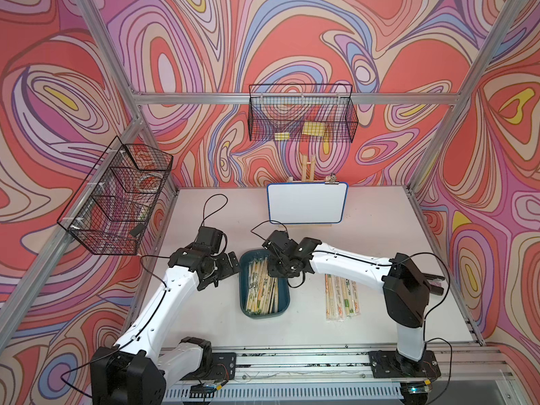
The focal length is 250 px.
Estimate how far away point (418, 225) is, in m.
1.087
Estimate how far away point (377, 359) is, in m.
0.752
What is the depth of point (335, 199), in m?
0.956
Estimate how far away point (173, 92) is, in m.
0.905
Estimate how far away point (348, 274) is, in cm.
55.3
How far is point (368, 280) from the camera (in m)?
0.508
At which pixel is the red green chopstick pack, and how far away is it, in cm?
(330, 282), 91.6 cm
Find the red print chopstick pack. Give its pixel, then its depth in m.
(356, 307), 0.861 m
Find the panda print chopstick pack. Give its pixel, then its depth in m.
(350, 293), 0.893 m
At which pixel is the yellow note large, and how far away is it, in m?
(310, 128), 0.911 m
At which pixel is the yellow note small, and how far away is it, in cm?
(285, 136), 84.3 cm
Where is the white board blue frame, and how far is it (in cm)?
(295, 203), 96.7 cm
